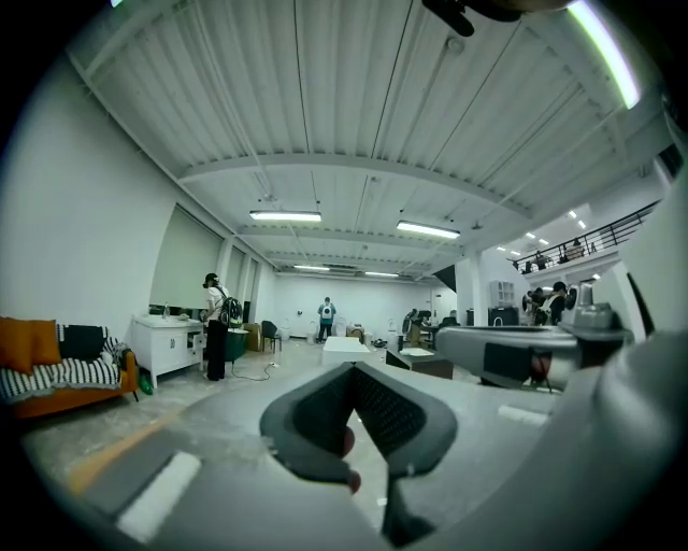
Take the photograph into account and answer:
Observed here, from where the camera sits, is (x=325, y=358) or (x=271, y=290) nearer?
(x=325, y=358)

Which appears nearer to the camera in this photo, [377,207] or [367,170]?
[367,170]

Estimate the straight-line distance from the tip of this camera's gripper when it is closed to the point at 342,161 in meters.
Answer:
1.998

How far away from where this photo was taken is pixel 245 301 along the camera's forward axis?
4.435 m

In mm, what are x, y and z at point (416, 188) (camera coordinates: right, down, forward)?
(952, -1327, 2044)

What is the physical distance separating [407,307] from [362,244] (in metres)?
3.081

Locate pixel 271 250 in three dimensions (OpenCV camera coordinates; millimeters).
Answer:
(-2421, -965, 4673)

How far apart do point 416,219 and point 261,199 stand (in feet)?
9.072

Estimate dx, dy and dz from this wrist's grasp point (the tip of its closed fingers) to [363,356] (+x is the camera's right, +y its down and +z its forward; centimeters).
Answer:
(20.8, 111.5, 227.0)

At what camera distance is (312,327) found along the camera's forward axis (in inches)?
210.60

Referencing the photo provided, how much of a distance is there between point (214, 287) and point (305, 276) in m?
3.716

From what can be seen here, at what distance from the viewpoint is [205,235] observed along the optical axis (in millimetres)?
2593

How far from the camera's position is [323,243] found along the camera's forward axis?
4127 mm

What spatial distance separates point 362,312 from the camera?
18.000 feet

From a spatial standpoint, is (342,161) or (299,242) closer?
(342,161)

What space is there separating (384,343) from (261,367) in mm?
4020

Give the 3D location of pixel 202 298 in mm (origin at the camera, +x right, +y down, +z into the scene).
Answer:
(-3014, 352, 2644)

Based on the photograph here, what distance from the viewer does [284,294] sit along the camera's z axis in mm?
5480

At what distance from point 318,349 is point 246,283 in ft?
9.379

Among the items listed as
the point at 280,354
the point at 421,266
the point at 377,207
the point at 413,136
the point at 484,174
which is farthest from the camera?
the point at 421,266

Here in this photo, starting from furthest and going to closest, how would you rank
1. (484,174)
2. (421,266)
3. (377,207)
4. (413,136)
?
(421,266) → (377,207) → (484,174) → (413,136)

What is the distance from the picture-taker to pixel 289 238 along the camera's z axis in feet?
12.733

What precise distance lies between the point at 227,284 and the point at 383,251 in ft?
13.737

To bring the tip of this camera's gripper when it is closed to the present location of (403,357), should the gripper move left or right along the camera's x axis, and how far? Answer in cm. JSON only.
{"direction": "right", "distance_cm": 52.7}

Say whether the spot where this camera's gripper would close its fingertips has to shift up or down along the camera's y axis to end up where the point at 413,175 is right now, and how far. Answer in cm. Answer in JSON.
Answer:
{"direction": "up", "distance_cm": 126.7}

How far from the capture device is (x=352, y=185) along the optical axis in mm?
2109

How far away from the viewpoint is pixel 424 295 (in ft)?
19.180
